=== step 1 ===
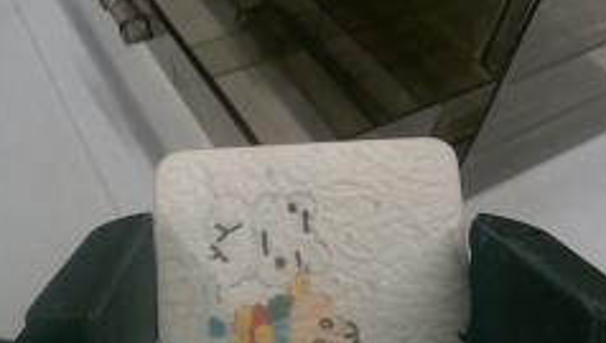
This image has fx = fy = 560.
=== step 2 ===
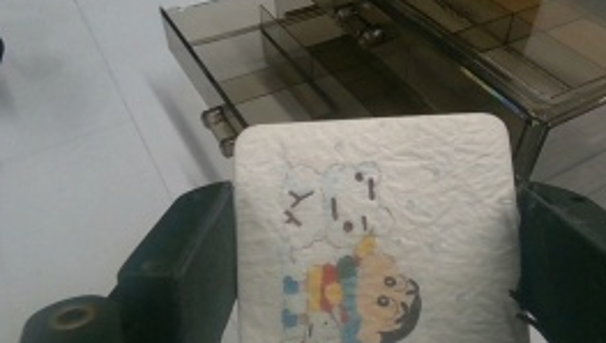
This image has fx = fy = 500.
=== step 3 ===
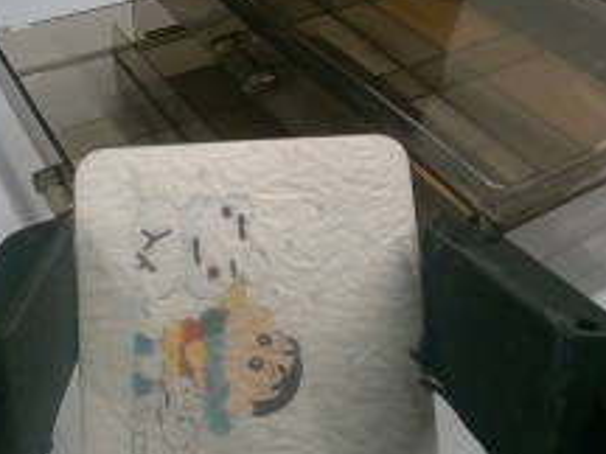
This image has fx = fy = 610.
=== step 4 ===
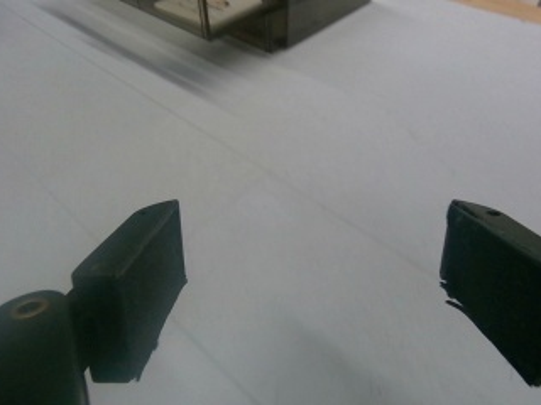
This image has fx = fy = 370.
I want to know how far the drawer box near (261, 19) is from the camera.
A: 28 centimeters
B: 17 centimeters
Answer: A
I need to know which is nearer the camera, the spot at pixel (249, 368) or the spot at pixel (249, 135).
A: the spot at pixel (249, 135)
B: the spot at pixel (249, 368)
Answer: B
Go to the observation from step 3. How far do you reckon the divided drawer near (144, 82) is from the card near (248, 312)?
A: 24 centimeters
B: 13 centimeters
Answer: A
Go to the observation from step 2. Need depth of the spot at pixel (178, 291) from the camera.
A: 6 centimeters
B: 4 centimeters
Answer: A
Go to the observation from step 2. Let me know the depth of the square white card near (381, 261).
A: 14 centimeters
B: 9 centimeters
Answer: B
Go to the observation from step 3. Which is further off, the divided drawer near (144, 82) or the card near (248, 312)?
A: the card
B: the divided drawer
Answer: B
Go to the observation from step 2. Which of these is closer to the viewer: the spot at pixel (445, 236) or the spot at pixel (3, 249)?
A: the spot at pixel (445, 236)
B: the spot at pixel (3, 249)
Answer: A
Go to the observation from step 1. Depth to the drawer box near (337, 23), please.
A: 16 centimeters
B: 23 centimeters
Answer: B
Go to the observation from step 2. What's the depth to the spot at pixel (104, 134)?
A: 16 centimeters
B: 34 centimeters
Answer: B
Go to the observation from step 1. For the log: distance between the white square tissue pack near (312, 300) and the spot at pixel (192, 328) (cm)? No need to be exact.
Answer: 2 centimeters
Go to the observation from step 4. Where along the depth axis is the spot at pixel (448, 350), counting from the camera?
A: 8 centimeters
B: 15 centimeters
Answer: B
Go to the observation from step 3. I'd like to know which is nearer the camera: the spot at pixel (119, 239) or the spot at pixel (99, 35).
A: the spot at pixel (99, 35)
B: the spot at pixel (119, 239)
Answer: B
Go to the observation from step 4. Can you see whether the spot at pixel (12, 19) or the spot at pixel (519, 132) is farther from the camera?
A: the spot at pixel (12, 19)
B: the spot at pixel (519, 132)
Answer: A
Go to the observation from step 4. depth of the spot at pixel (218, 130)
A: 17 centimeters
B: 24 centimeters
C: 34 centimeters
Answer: B
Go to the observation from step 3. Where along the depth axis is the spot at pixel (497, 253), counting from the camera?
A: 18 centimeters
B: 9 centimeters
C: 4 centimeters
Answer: B
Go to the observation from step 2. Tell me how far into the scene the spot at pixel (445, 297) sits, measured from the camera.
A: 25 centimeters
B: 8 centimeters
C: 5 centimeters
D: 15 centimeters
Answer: B
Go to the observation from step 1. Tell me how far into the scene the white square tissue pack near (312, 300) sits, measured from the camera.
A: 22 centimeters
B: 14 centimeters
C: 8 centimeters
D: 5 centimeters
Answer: C
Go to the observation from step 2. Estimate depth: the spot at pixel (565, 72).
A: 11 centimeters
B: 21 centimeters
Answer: B
